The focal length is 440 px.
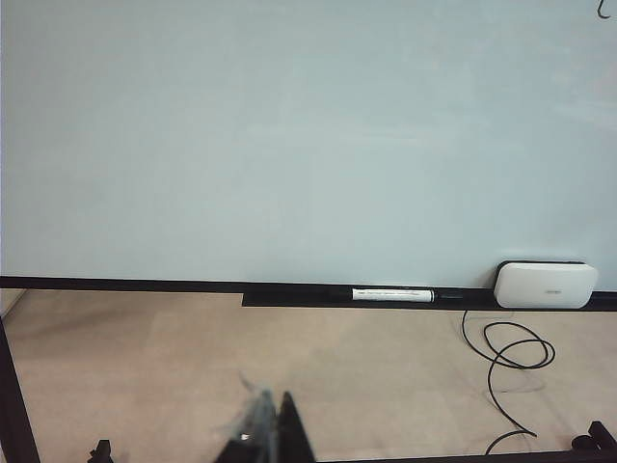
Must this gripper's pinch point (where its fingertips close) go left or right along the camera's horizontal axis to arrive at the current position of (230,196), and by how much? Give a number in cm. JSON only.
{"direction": "left", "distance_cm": 9.0}

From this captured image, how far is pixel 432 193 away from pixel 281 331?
1.142 meters

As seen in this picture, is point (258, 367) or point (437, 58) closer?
point (437, 58)

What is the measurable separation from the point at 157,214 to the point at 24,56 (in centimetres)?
19.7

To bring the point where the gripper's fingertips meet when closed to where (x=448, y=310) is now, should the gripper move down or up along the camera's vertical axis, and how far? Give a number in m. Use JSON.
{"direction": "down", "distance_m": 0.063}

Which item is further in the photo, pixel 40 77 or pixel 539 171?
pixel 539 171

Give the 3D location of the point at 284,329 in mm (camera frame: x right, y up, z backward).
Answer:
(-115, -348, -1572)

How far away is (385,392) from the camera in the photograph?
1.331m

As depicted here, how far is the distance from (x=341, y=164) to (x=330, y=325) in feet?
3.889

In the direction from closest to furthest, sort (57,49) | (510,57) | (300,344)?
(57,49)
(510,57)
(300,344)

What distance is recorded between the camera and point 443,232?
0.548m

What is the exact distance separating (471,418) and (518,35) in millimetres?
1125

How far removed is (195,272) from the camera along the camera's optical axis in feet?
1.783

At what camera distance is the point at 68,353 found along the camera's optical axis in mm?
1396

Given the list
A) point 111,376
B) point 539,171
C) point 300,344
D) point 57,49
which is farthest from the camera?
point 300,344

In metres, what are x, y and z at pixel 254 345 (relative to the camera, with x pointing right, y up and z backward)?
(-0.213, -0.383, -1.480)

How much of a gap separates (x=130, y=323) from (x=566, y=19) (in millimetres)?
1523

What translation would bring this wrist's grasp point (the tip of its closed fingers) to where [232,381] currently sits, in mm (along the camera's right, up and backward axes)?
(-246, -414, -1238)

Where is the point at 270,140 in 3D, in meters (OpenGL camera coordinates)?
(-0.051, 0.101, -0.478)

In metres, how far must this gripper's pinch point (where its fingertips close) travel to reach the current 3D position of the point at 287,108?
0.407

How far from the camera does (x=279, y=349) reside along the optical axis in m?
1.473

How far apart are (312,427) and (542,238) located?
877 millimetres

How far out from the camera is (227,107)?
0.458 m

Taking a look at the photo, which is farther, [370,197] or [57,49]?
[370,197]

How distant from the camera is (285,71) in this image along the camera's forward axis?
0.448m

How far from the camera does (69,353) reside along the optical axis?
4.581ft

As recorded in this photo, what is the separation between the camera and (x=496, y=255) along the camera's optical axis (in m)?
0.568
